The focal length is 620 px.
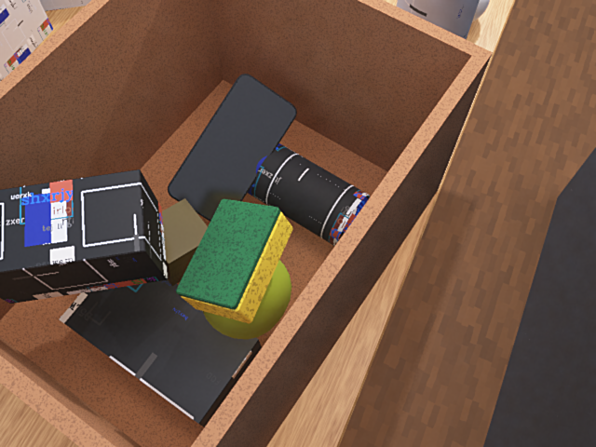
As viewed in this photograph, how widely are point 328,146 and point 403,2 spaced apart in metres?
0.18

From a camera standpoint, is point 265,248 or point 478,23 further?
point 478,23

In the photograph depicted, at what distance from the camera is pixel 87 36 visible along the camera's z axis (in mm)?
517

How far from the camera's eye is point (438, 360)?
133.2 cm

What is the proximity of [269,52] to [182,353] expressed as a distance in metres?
0.32

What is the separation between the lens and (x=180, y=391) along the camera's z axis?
54.9cm

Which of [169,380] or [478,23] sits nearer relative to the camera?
[169,380]

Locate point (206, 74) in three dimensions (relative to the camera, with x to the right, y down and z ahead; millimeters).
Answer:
(-105, -171, 712)

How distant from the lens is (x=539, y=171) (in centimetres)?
154.0

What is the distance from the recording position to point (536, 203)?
1501 millimetres

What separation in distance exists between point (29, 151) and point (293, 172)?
243 millimetres

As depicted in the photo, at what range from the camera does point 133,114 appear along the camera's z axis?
63.1 centimetres

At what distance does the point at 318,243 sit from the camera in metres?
0.66

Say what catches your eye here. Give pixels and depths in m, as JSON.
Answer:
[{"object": "box", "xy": [79, 237], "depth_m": 0.450}, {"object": "jar", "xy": [307, 194], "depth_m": 0.613}]

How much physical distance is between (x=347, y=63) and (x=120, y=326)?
0.32 meters

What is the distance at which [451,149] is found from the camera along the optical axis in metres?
0.59

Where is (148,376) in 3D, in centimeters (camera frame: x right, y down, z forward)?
(-13.3, 13.7, 55.5)
